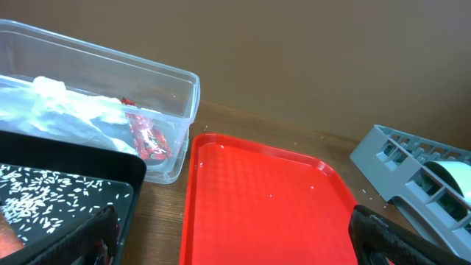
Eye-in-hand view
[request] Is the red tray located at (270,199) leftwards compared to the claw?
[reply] no
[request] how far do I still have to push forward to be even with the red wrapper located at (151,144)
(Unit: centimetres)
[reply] 19.3 centimetres
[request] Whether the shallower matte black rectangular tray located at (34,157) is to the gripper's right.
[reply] no
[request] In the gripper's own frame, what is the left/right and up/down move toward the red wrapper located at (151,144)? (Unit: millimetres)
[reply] left by 106 millimetres and down by 73 millimetres
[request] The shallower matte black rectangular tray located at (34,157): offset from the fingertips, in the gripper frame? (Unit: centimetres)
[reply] left by 23.4 centimetres, down by 7.4 centimetres and forward by 16.4 centimetres
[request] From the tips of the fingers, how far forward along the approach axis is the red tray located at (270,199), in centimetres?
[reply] 22.0 centimetres
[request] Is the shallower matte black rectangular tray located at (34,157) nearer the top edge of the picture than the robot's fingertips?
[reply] yes
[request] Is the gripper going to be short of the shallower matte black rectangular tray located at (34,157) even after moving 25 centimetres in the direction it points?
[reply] no
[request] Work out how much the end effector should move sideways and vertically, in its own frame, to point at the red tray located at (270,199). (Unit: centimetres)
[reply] right by 5.5 centimetres and down by 18.7 centimetres
